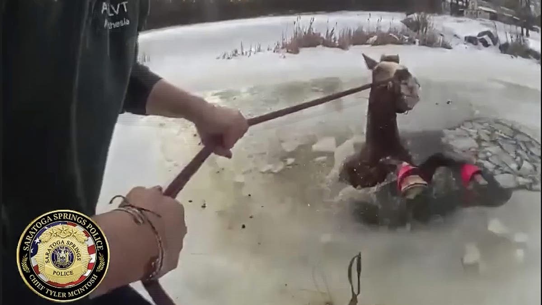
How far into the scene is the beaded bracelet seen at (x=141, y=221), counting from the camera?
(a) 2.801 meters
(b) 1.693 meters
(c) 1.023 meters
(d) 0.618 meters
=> d
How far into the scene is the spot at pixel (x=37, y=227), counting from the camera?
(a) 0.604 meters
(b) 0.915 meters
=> a
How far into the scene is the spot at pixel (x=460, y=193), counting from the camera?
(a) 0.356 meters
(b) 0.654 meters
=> b
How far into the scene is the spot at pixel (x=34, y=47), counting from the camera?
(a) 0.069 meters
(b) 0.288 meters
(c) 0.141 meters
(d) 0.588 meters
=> d
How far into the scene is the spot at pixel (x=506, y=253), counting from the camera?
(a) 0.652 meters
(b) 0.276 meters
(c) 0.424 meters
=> a
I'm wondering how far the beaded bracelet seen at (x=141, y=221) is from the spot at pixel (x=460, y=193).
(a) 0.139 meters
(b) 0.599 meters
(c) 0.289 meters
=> c
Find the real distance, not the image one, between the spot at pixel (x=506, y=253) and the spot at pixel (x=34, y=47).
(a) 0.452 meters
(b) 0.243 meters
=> a
